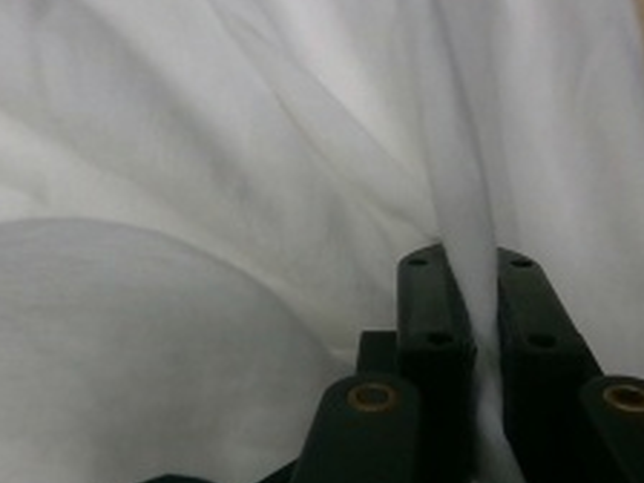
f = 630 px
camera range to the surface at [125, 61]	6.6 inches
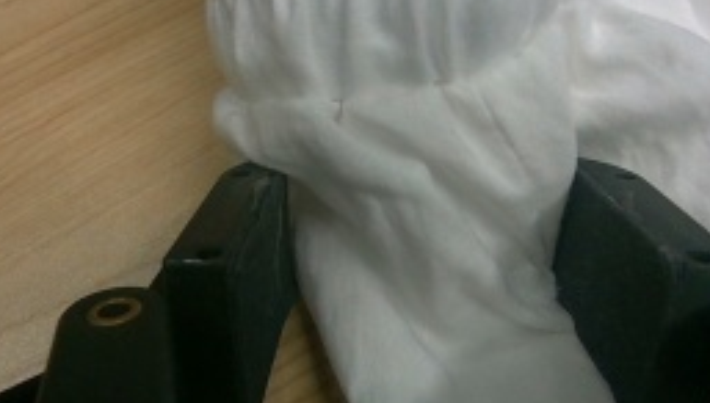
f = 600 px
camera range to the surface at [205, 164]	4.6 inches
